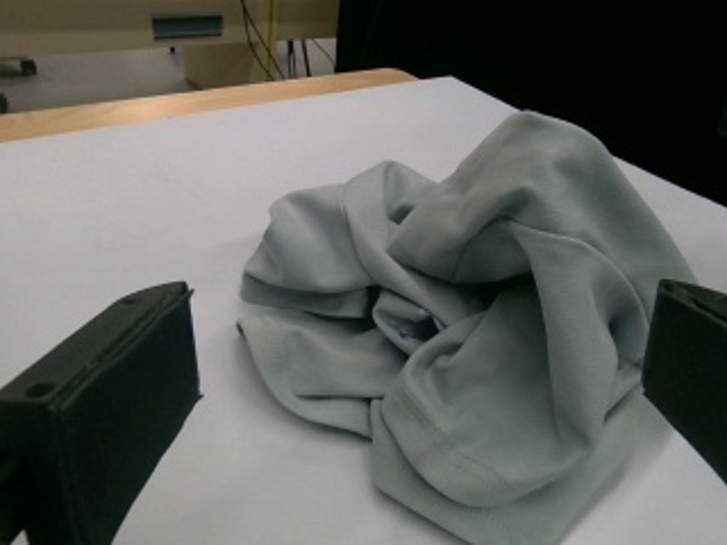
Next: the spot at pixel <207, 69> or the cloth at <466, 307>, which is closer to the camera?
The cloth at <466, 307>
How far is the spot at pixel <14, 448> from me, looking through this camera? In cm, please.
Approximately 5.7 centimetres
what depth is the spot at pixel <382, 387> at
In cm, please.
Approximately 24.2 centimetres
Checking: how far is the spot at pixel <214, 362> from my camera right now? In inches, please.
Approximately 9.7 inches
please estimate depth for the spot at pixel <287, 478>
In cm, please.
Approximately 20.5 centimetres
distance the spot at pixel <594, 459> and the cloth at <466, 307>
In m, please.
Approximately 0.095 metres
